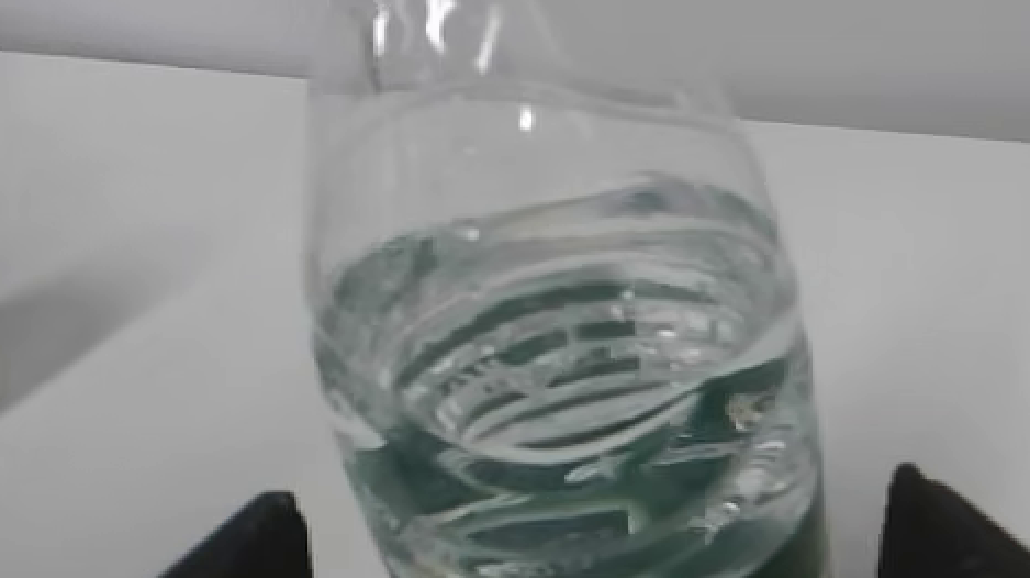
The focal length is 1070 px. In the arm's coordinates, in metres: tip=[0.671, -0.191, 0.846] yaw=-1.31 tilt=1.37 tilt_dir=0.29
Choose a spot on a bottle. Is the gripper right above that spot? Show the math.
Bottle: pixel (666, 521)
Going straight down, the gripper lands at: (594, 545)
Offset right in the picture ≈ 0.008 m
Offset up in the picture ≈ 0.001 m
Picture right, in the arm's axes = (cos(yaw), sin(yaw)) = (cos(-1.31), sin(-1.31)) = (0.258, -0.966)
Picture up, in the arm's axes = (-sin(yaw), cos(yaw)) = (0.966, 0.258)
Move = offset right * picture right + offset up * picture up = 0.008 * (0.258, -0.966) + 0.001 * (0.966, 0.258) = (0.003, -0.007) m
Goal = tip + move = (0.671, -0.191) + (0.003, -0.007) = (0.674, -0.198) m
Distance to move = sqrt(0.003^2 + (-0.007)^2) = 0.008 m
Lined up (within 0.02 m)? 0.008 < 0.02, so yes
